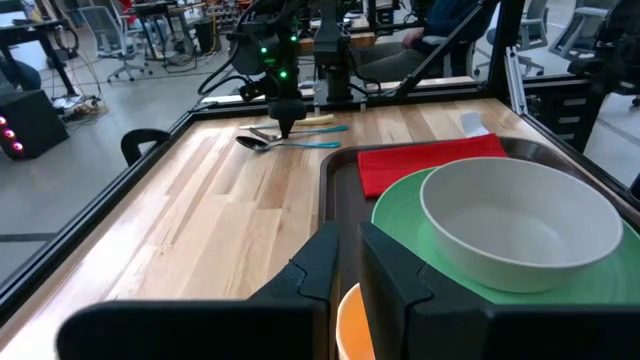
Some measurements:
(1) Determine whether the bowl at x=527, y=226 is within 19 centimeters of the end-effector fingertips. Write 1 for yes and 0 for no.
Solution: 0
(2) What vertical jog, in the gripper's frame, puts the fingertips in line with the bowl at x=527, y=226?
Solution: 11.7 centimeters down
